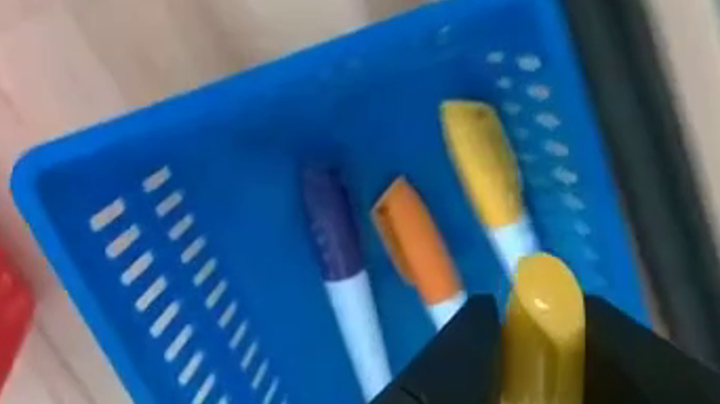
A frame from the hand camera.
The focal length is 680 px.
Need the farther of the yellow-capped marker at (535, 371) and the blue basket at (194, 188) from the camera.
blue basket
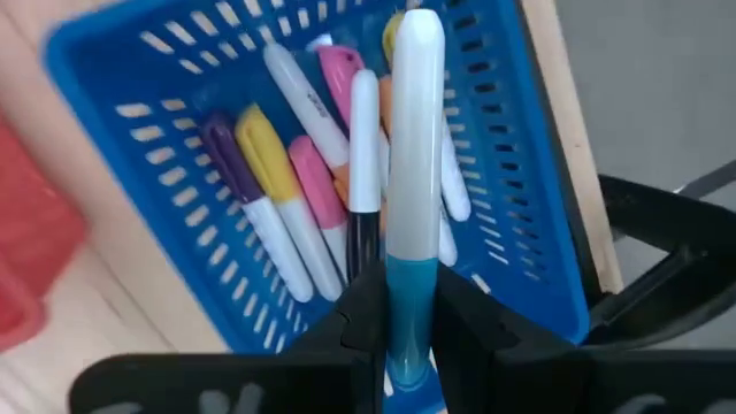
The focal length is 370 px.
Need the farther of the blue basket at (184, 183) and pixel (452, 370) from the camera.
blue basket at (184, 183)
